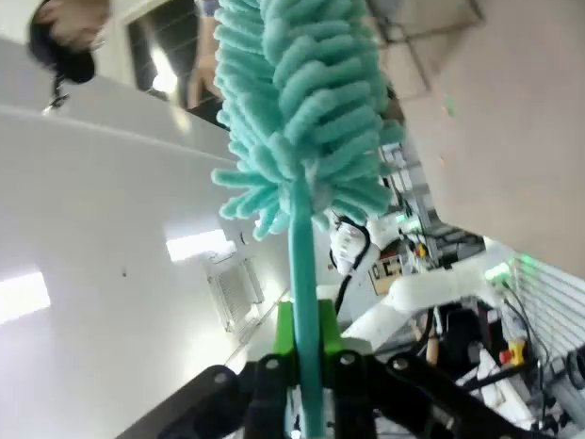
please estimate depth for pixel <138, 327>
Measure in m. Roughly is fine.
Somewhere near 1.93 m.

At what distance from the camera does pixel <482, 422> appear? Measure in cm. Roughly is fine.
I'd estimate 7 cm.

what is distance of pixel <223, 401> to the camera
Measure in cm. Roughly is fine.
Approximately 9 cm.

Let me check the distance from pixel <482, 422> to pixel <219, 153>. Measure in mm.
About 4264 mm apart.

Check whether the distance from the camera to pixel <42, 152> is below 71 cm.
No.

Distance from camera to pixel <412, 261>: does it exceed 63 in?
Yes.

